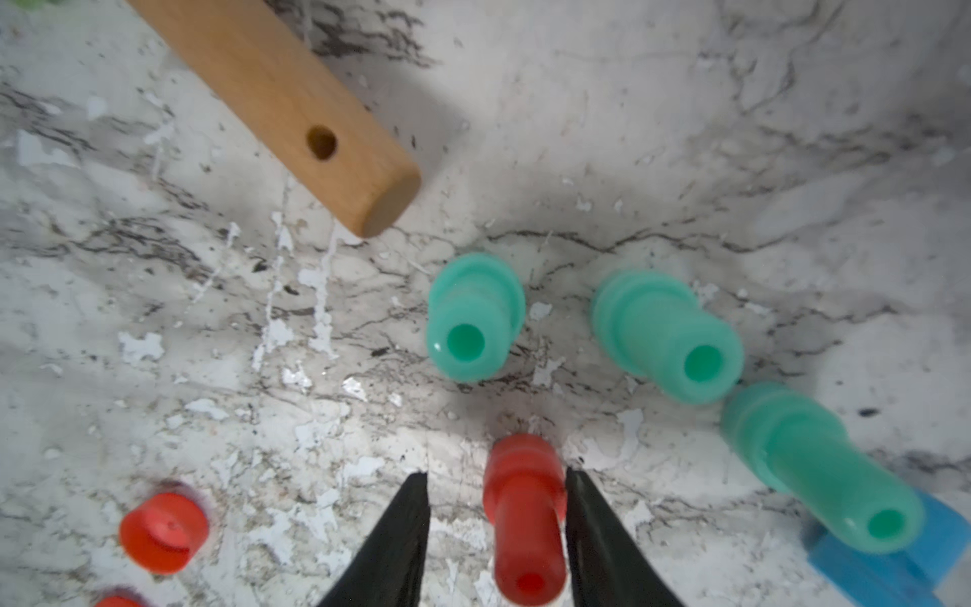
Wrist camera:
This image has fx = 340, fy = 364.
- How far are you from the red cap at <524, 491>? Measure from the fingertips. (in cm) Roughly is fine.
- About 1 centimetre
